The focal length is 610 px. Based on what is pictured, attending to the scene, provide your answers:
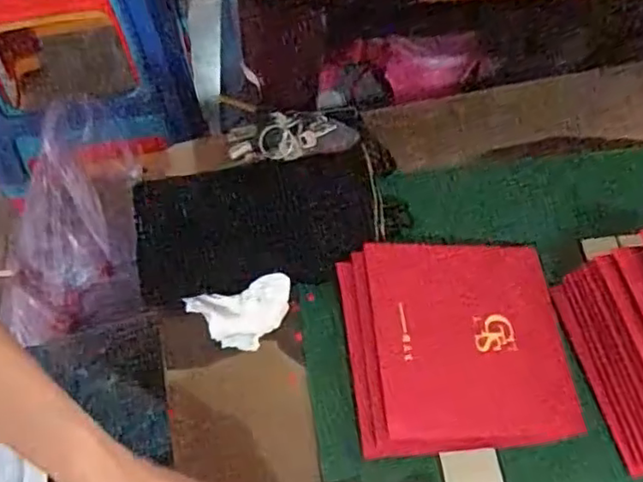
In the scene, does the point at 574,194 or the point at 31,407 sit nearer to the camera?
the point at 31,407

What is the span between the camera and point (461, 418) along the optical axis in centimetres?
42.2

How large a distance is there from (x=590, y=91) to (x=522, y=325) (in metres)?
0.247

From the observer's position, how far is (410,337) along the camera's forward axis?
44.1 centimetres

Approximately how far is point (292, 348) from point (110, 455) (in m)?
0.168

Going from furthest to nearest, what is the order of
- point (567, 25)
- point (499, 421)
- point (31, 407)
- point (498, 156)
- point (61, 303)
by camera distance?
point (61, 303)
point (498, 156)
point (567, 25)
point (499, 421)
point (31, 407)

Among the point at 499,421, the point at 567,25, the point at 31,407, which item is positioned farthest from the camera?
the point at 567,25

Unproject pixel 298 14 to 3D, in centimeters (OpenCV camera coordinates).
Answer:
(-1.7, -16.7, 44.9)

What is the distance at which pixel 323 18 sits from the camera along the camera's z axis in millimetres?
454

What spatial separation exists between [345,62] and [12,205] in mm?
768

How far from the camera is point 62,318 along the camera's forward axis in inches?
31.74

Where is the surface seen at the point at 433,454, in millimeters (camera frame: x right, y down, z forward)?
(76, 146, 430)

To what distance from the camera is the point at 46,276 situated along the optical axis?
0.795 meters

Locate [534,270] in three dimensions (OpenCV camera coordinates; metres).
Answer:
(0.163, 0.022, 0.486)

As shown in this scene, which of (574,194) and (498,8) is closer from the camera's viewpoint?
(498,8)

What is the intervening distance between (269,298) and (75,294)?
1.457 ft

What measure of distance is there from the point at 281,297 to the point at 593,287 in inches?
8.77

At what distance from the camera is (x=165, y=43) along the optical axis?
0.805m

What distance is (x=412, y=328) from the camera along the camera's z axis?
0.443 metres

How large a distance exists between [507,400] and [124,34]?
2.099 feet

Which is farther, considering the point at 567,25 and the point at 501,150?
the point at 501,150

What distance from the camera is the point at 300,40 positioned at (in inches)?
18.85

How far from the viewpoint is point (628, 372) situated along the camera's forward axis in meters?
0.436
